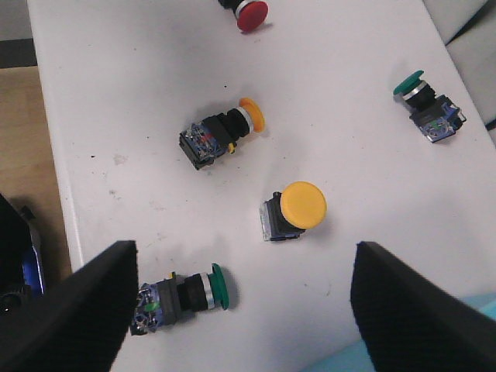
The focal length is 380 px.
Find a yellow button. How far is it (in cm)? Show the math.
Position in the image: (304, 205)
Edges: (303, 181), (303, 229)
Apparent size = 229 − 181 = 48 px
Actual size ≈ 3.7 cm
Distance from the camera = focal length × actual size / apparent size = 380 × 3.7 / 48 = 29.3 cm
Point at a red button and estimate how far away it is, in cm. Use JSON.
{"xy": [253, 13], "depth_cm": 40.2}
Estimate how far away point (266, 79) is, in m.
0.41
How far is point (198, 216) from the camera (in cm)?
34.5
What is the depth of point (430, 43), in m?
0.47
